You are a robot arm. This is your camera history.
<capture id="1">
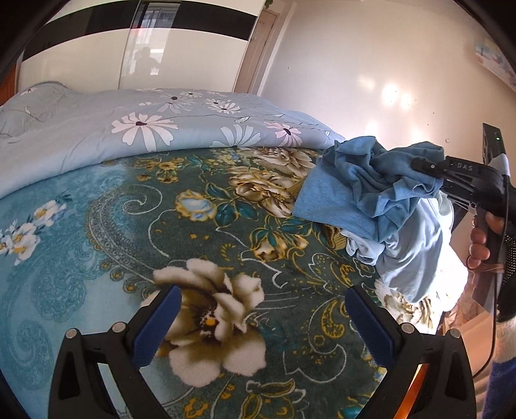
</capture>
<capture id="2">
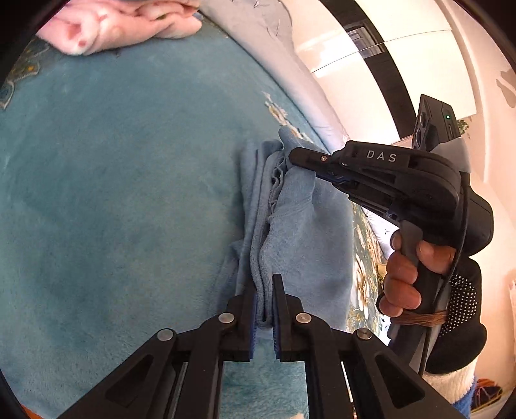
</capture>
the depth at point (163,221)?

4.5in

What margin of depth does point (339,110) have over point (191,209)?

54.6in

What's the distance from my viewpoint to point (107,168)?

3.5in

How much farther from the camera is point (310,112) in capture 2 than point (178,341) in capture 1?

13.0in

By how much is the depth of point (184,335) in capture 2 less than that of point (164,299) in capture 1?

0.8in

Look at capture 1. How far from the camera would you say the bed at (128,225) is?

10.3in

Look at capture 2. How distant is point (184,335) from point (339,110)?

78.6in

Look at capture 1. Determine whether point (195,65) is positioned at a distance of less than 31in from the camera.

no

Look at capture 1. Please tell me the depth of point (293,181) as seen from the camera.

19.9in

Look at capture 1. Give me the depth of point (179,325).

7.4in

